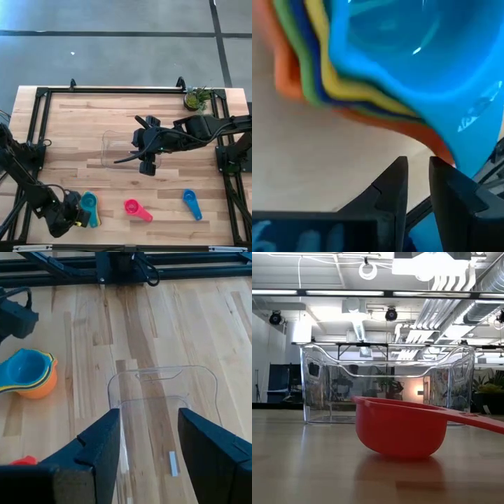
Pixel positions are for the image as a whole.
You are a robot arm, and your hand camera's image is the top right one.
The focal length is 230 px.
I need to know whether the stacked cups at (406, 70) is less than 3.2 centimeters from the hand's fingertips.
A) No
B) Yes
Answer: A
